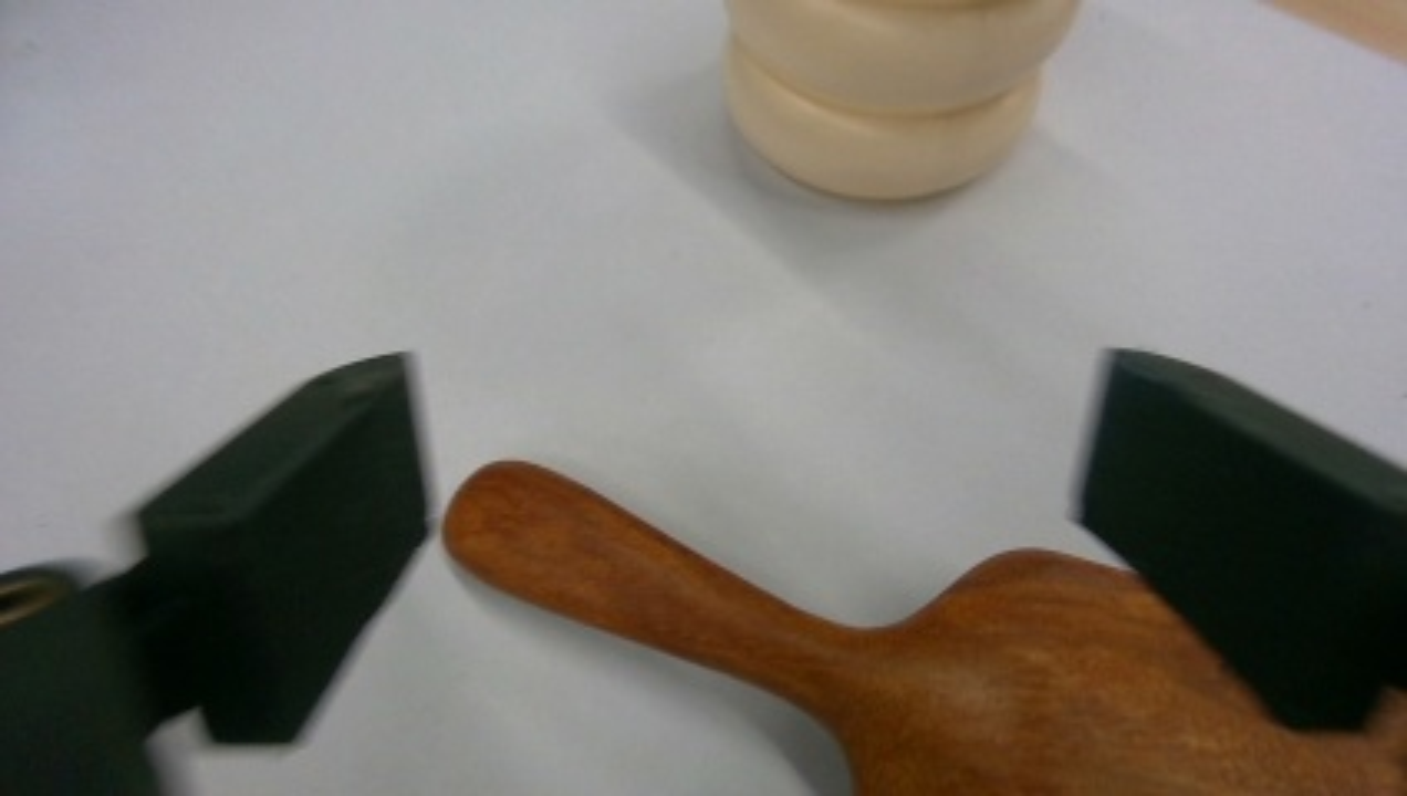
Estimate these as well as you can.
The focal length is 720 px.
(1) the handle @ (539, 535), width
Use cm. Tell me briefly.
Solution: Approximately 2.2 centimeters.
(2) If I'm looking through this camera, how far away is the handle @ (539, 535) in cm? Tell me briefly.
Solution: Estimated at 16.1 centimeters.
